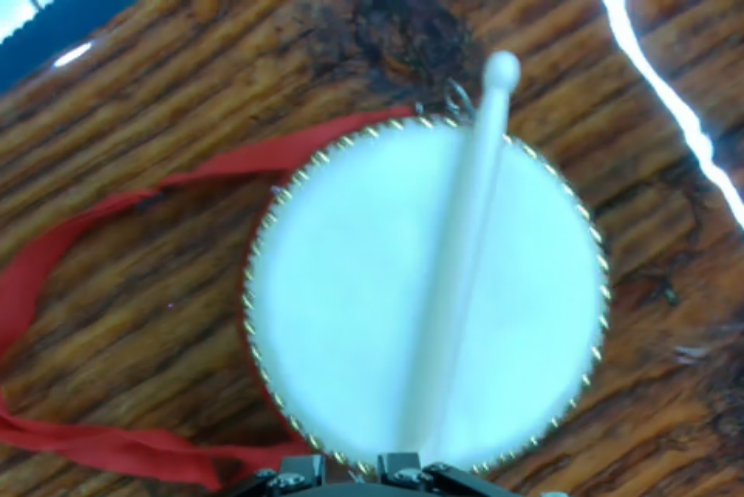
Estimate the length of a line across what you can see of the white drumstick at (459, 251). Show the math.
Actual span ≈ 1.7 cm
Edge pixels: (439, 247), (477, 256)
Span in pixels = √((477 - 439)² + (256 - 247)²) = 39 px
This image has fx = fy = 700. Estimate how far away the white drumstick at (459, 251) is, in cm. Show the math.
Depth = focal length × actual span / span in pixels = 700 × 1.7 / 39 = 30.5 cm
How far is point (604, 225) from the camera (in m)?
0.42
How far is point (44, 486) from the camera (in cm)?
41.2
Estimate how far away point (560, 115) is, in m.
0.42
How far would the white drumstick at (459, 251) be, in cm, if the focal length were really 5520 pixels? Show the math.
Depth = focal length × actual span / span in pixels = 5520 × 1.7 / 39 = 240.6 cm
